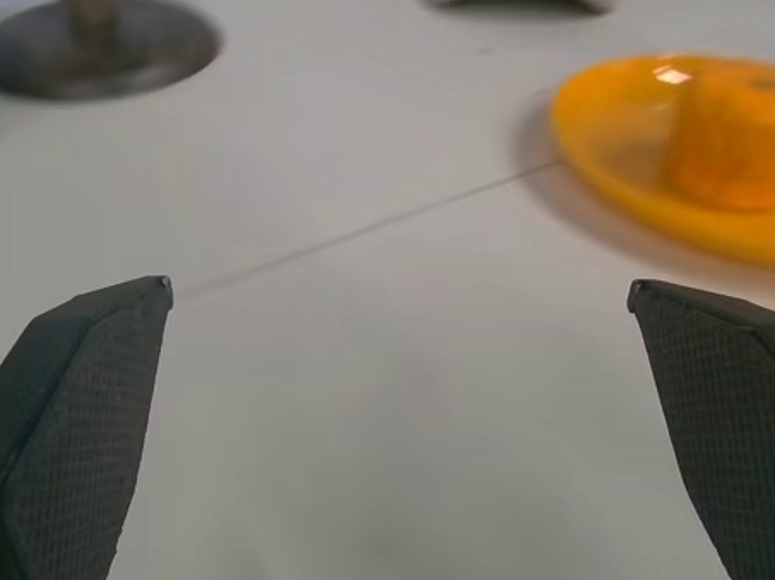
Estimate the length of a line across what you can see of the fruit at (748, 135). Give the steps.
True size ~ 6.5 cm
Edges: (728, 210), (768, 68)
Size in the image = sqrt((768 - 728)**2 + (210 - 68)**2) = 148 px
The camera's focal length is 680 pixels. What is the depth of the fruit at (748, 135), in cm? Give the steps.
Depth = focal length * true size / size in the image = 680 * 6.5 / 148 = 29.9 cm
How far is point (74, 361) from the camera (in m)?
0.070
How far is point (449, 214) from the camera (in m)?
0.304
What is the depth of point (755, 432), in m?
0.073
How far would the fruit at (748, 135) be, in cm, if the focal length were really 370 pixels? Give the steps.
Depth = focal length * true size / size in the image = 370 * 6.5 / 148 = 16.2 cm
